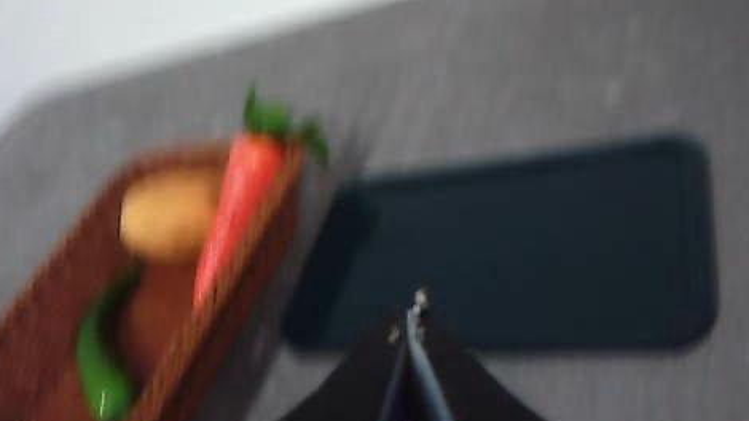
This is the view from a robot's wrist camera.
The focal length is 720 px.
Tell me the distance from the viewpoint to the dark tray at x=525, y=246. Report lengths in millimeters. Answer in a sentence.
The estimated depth of the dark tray at x=525, y=246 from the camera is 448 mm.
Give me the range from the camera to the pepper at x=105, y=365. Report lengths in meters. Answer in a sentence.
The pepper at x=105, y=365 lies at roughly 0.483 m from the camera.
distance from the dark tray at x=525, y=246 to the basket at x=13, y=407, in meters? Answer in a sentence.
From the dark tray at x=525, y=246 to the basket at x=13, y=407 it is 0.367 m.
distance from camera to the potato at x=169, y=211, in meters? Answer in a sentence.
The camera sees the potato at x=169, y=211 at a depth of 0.522 m.
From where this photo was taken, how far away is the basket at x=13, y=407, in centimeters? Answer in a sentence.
Looking through the camera, the basket at x=13, y=407 is about 49.7 cm away.
